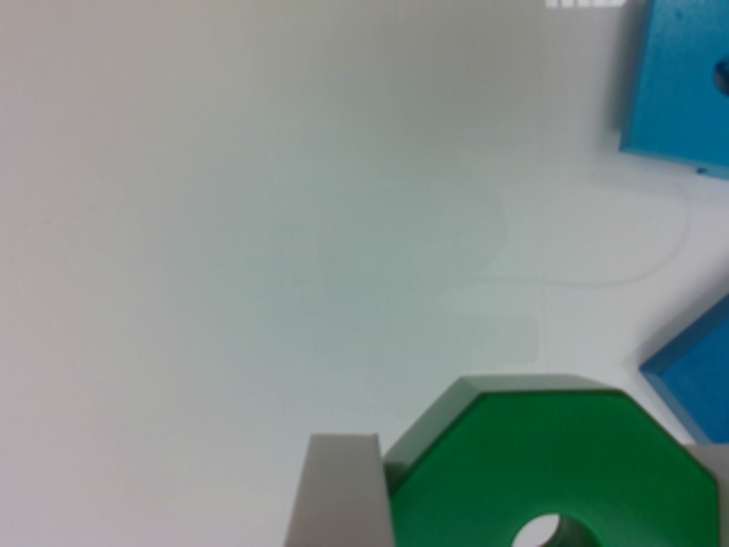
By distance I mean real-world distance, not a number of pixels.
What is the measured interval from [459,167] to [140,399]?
0.153 meters

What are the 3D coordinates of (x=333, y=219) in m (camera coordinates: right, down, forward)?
(-0.013, -0.020, 0.272)

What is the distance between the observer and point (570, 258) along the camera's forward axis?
10.75 inches

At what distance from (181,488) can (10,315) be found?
0.094 metres

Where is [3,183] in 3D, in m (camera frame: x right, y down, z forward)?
(-0.139, -0.034, 0.271)

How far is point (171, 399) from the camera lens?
27.3cm

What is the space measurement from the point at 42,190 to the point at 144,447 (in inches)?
4.21

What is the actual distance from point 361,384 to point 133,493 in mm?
98

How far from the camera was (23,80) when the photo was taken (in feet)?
0.888

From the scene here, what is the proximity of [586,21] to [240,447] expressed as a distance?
8.37 inches

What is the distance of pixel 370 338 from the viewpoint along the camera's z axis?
273mm

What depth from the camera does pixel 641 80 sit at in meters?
0.257

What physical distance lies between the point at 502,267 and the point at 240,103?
12.0cm

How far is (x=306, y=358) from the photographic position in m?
0.273

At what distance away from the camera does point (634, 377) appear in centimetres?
27.4

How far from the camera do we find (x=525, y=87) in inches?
10.70

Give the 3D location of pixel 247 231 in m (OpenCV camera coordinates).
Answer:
(-0.046, -0.016, 0.272)

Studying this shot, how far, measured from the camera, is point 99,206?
0.272 meters
